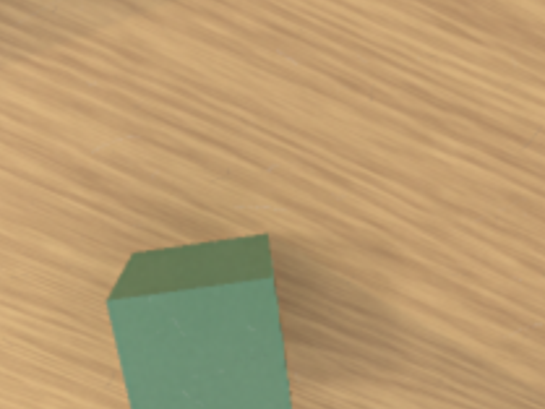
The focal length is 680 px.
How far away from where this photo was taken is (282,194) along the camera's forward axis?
249 mm

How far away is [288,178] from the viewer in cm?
24.8

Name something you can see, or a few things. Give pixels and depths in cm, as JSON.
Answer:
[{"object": "block", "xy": [202, 339], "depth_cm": 20.5}]

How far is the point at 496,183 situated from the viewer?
251mm

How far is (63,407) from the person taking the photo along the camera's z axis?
265 mm

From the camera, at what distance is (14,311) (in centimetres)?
25.5

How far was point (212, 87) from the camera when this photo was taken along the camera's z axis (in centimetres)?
24.0
